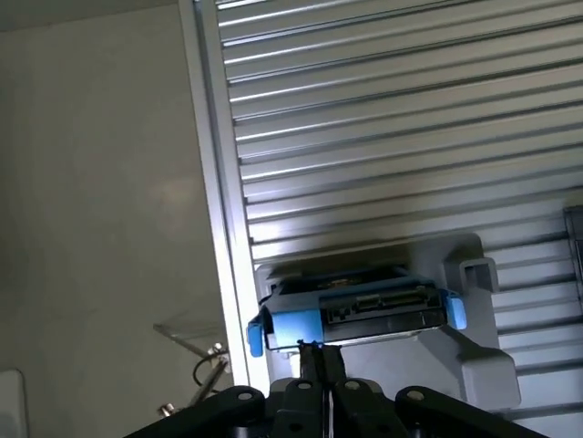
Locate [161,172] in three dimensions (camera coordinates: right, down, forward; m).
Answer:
(-0.451, -0.175, 1.250)

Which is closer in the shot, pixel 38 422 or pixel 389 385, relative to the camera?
pixel 389 385

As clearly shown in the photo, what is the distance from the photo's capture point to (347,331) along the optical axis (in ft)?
0.631

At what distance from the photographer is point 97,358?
1246mm

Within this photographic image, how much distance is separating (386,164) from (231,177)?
0.499ft

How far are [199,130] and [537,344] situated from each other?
38.5 cm

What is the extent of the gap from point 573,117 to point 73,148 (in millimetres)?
1417

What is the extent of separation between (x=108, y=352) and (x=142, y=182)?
60.5 centimetres

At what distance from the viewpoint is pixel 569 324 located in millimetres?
331

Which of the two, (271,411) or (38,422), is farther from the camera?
(38,422)

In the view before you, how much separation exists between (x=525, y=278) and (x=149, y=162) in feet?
3.918

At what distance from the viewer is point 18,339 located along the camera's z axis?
1272 millimetres

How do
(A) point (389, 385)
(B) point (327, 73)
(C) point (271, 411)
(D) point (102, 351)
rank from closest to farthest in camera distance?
1. (C) point (271, 411)
2. (A) point (389, 385)
3. (B) point (327, 73)
4. (D) point (102, 351)

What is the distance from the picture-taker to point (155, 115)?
49.46 inches

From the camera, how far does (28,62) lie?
4.259 feet

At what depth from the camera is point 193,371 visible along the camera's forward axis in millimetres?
1201

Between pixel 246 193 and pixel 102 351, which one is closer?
pixel 246 193

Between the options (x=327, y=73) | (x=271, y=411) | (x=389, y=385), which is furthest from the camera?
(x=327, y=73)

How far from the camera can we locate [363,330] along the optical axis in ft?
0.630

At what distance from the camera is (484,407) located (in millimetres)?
195

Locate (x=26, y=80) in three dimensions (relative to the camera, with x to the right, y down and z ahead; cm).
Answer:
(-96.5, -52.0, 129.6)

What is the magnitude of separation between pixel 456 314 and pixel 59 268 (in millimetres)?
1422

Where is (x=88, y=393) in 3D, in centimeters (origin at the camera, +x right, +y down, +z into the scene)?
(-71.1, 59.9, 124.7)
